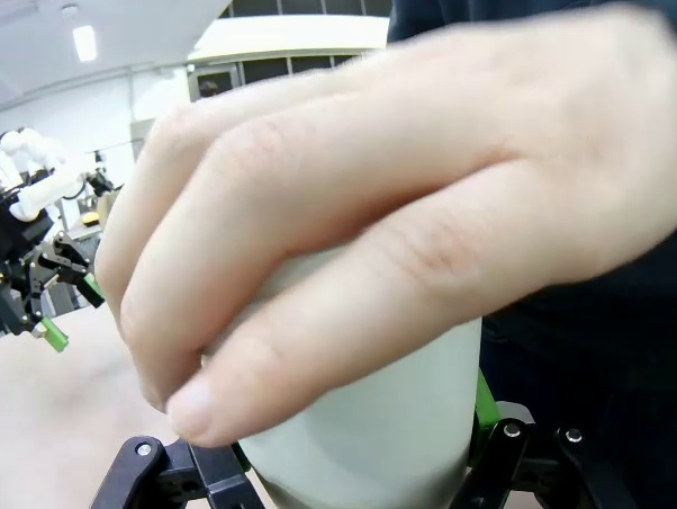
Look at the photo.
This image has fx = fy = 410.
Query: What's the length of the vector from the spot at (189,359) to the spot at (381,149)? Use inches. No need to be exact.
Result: 2 in
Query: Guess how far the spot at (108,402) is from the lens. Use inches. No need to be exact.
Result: 16 in
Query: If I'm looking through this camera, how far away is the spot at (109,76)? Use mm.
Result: 5064 mm
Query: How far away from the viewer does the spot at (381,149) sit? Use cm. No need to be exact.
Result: 7 cm
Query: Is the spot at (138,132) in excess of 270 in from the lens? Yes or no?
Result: no
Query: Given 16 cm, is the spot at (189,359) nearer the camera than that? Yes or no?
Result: yes
